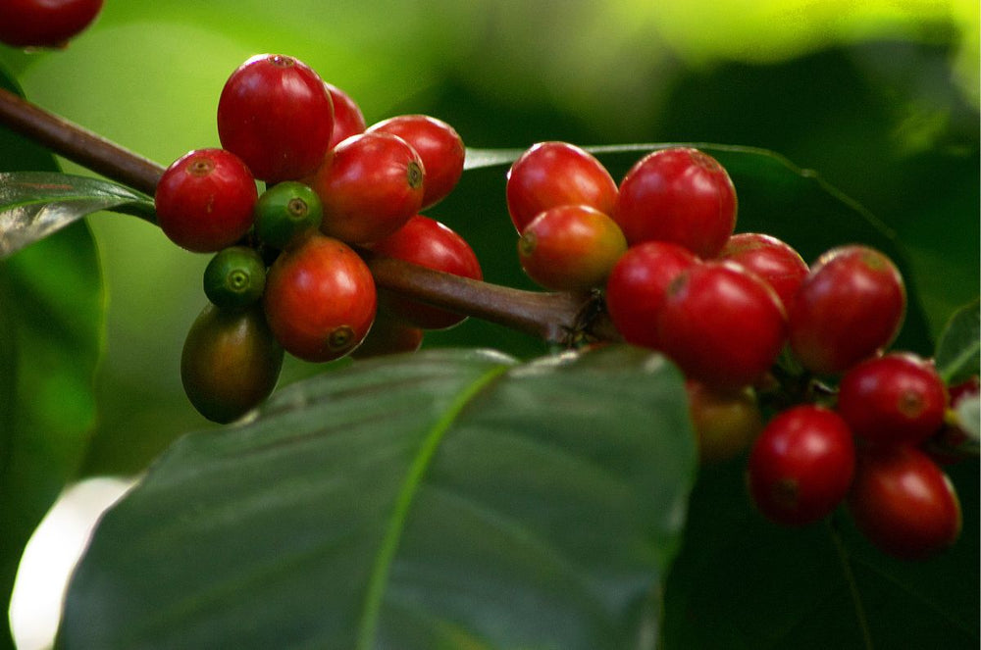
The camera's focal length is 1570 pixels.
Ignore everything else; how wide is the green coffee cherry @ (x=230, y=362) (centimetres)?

1.3 centimetres.

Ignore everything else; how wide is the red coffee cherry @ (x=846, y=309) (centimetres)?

1.5 centimetres.

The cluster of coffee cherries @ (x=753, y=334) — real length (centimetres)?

6.2 centimetres.

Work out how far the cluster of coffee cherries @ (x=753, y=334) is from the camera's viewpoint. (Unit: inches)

6.7 inches.

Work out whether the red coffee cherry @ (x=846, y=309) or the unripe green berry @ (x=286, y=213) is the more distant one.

The unripe green berry.

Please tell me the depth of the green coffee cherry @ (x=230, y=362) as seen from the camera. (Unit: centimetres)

20.3 centimetres.

